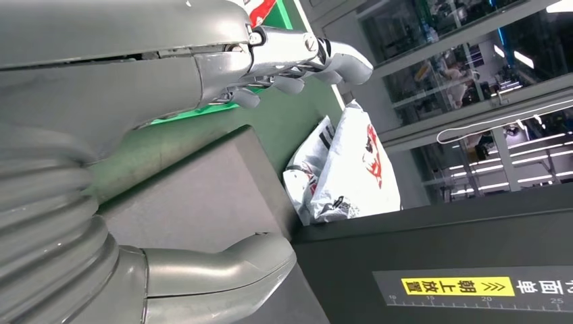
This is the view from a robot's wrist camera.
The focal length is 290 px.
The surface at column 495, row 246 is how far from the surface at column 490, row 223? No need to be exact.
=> Straight line: 2 centimeters.
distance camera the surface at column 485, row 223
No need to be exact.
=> About 24 centimeters from the camera.
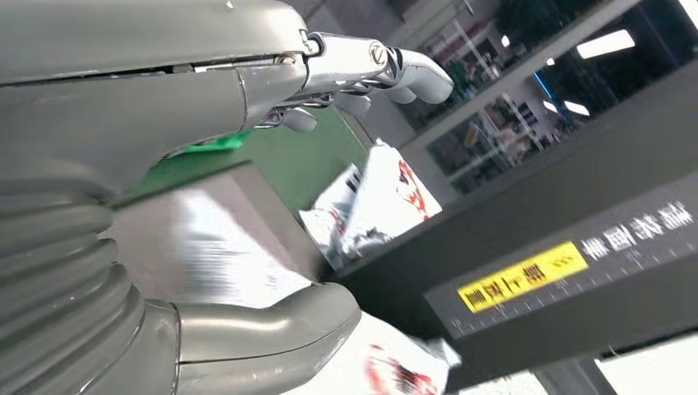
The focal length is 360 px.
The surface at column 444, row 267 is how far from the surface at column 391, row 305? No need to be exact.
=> Straight line: 6 centimeters.
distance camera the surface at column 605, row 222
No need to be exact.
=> About 23 centimeters from the camera.
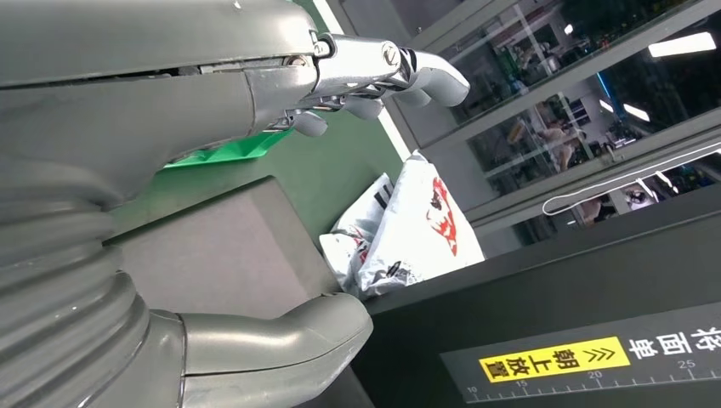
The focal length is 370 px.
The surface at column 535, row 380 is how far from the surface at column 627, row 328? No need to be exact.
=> Straight line: 7 centimeters.
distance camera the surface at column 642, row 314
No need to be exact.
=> About 21 centimeters from the camera.
